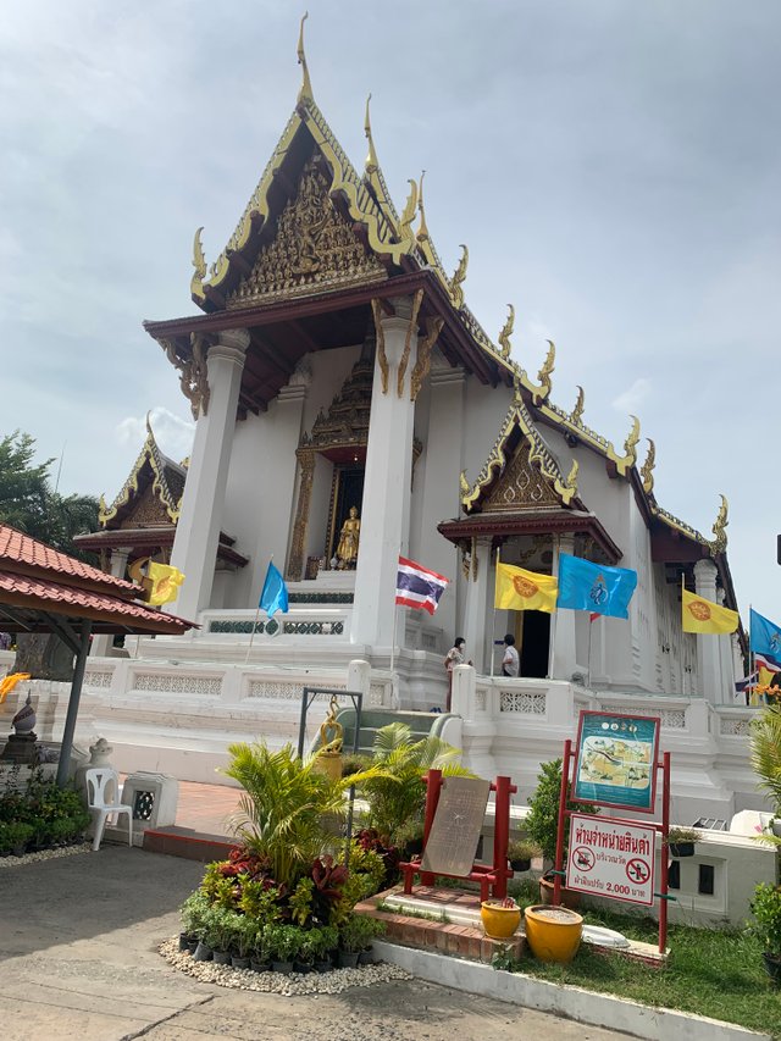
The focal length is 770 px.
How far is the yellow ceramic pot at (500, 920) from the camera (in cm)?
434.8
